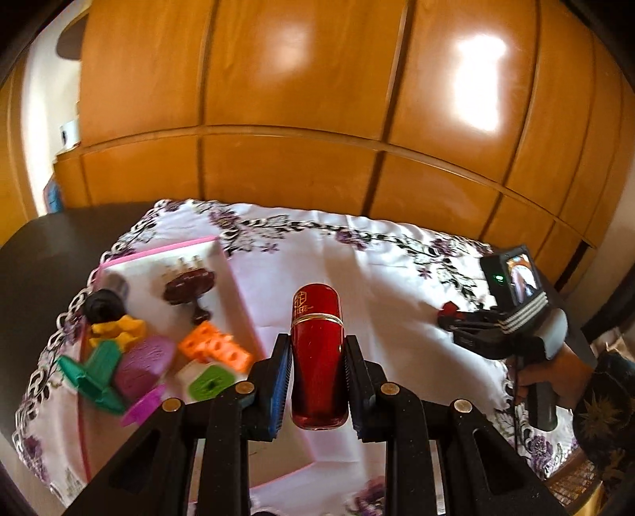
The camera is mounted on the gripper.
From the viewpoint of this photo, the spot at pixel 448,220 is 57.4 cm away.
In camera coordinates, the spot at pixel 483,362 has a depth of 26.2 cm.
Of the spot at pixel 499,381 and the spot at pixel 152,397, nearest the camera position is the spot at pixel 152,397.
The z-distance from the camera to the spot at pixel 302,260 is 35.6 cm.
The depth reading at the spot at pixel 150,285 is 26.7 cm.
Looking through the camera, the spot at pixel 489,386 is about 23.2 cm away.
